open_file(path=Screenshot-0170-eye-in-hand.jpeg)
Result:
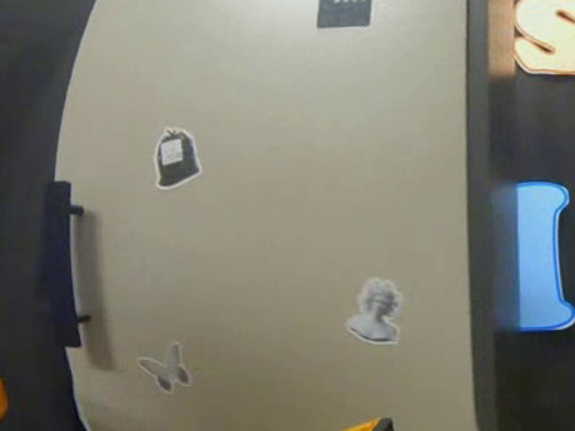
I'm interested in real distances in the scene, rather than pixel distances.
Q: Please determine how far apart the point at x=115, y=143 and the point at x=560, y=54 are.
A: around 31.8 inches
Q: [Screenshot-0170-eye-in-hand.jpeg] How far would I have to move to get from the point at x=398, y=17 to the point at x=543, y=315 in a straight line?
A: around 23.7 inches
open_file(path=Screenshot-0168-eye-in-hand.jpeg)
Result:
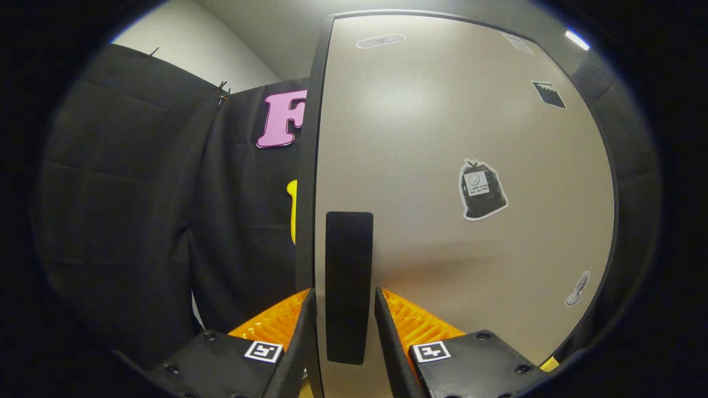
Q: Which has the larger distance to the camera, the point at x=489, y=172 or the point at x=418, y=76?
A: the point at x=418, y=76
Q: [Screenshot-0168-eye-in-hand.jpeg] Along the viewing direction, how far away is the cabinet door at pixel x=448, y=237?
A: around 5.9 inches
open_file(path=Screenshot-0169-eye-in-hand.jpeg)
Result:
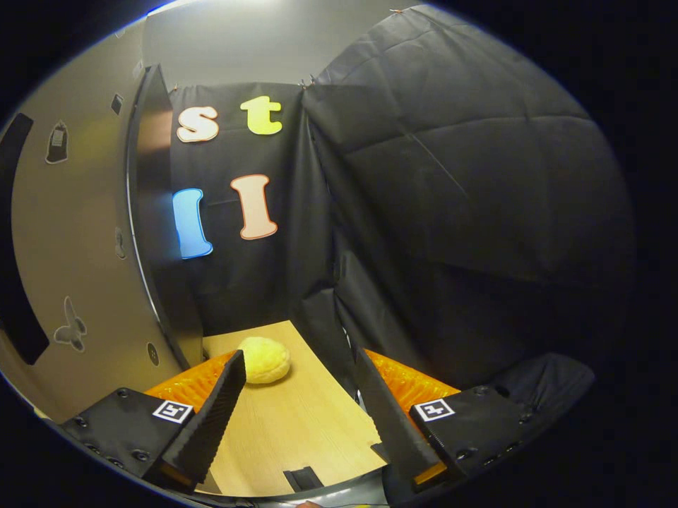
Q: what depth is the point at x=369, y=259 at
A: around 34.4 inches
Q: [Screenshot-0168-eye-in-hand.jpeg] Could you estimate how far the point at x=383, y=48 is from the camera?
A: around 7.3 inches
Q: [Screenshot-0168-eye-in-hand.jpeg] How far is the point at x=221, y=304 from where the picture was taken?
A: around 22.0 inches
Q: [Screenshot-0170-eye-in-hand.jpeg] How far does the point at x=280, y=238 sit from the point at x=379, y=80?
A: around 6.2 inches
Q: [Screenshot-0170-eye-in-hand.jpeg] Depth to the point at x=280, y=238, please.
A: around 14.9 inches
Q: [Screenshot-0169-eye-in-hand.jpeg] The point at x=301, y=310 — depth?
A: around 40.0 inches
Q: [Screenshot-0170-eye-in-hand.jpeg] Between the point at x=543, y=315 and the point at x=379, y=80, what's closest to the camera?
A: the point at x=379, y=80
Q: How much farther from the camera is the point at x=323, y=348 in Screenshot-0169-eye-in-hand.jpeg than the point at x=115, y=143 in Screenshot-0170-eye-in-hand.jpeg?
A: 21.8 inches
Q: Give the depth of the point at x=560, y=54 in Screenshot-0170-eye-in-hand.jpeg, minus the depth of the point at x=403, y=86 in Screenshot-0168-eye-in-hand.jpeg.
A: 23.3 inches
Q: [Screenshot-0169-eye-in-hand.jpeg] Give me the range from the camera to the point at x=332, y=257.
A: around 39.8 inches
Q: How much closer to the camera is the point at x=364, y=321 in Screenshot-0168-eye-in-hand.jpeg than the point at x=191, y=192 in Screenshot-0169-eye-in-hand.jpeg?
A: 20.9 inches
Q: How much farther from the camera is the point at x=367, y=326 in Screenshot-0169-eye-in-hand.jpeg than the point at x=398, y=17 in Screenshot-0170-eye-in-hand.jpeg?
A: 21.5 inches
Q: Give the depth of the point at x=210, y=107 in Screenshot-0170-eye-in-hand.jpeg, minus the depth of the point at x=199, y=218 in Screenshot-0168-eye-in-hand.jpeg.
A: -6.7 inches
